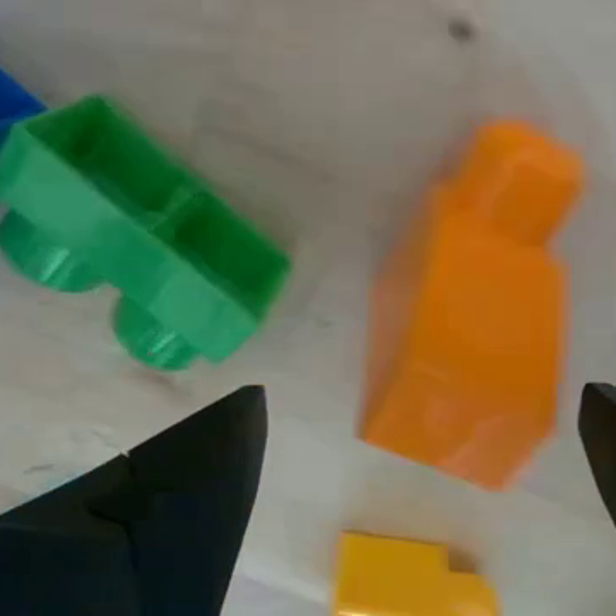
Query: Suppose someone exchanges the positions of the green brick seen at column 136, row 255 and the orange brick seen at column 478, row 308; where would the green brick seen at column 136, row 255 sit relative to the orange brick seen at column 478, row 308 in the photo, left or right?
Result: right
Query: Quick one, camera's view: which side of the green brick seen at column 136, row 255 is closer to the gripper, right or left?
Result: right
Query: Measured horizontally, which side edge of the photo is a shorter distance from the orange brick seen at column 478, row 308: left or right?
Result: right
